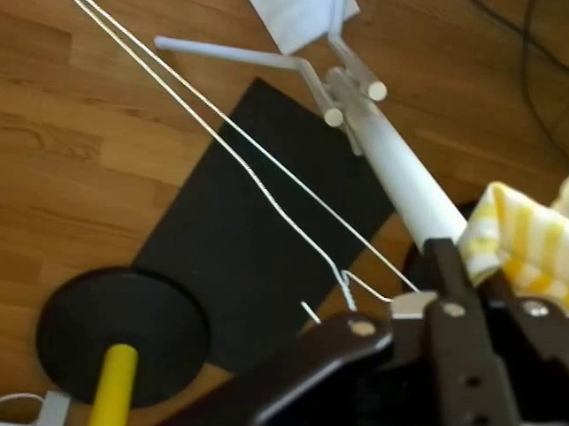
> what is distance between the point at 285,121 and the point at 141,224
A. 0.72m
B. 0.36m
B
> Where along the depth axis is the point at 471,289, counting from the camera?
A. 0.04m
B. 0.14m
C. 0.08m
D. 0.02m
B
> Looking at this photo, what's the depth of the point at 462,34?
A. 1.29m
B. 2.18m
A
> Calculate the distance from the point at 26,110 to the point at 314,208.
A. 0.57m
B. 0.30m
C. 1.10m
A
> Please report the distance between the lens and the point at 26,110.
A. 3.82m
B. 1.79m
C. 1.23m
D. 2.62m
C
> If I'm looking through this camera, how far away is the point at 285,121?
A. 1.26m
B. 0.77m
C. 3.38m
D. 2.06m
A
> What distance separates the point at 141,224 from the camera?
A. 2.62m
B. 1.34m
B
